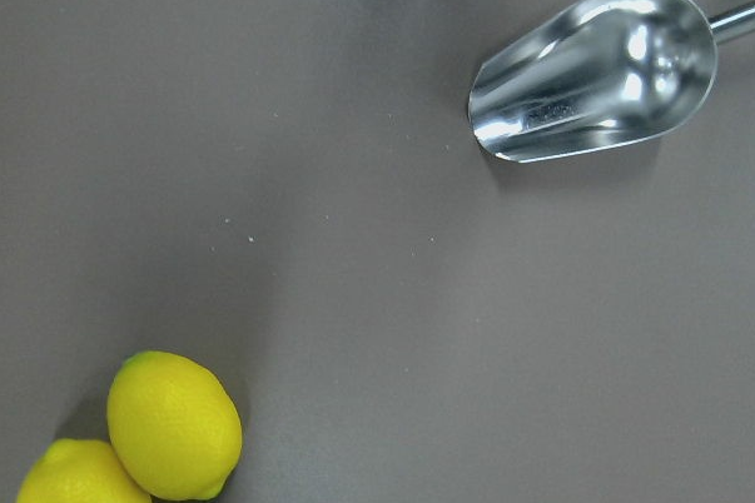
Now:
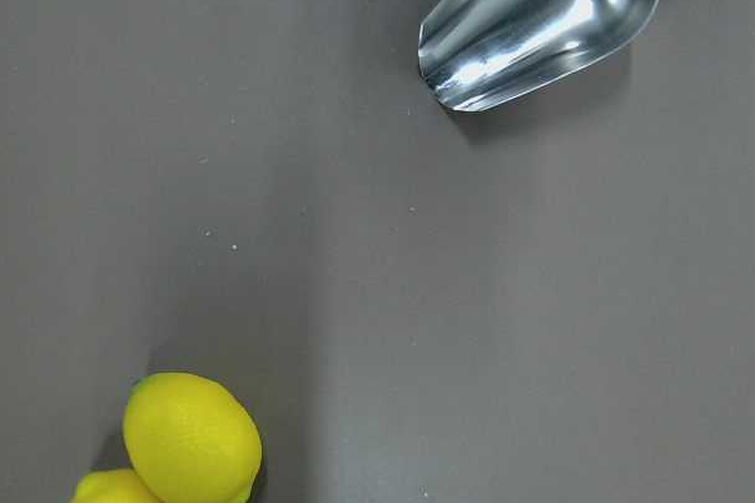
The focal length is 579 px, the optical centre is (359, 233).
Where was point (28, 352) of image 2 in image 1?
[17, 301]
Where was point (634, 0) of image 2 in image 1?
[681, 92]
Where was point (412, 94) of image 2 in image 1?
[454, 131]
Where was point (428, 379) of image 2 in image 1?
[412, 406]
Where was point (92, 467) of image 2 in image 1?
[60, 430]
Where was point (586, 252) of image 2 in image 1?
[583, 315]
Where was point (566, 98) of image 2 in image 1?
[595, 167]
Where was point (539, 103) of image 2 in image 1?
[569, 166]
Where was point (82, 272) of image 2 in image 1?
[91, 232]
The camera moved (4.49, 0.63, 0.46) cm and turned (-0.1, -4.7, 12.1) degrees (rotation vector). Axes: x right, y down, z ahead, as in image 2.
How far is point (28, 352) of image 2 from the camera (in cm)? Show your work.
In image 1: (17, 301)
Lens distortion: small
Corrected for the turn = (17, 301) rotated by (0.1, 4.7, -12.1) degrees = (98, 360)
Disparity in x = 98 - 28 = 70 px
Pixels from centre = 98 - 359 = -261 px
Depth = (focal length * move right - pixels from centre * move ahead) / disparity = (579 * 4.49 - (-261) * 0.46) / 70 = (2599.71 - (-120.06)) / 70 = 2719.77 / 70 = 38.9 cm
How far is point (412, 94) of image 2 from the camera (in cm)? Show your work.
In image 1: (454, 131)
Lens distortion: small
Corrected for the turn = (454, 131) rotated by (0.1, 4.7, -12.1) degrees = (479, 105)
Disparity in x = 479 - 412 = 67 px
Pixels from centre = 479 - 359 = 120 px
Depth = (focal length * move right - pixels from centre * move ahead) / disparity = (579 * 4.49 - 120 * 0.46) / 67 = (2599.71 - 55.2) / 67 = 2544.51 / 67 = 38.0 cm
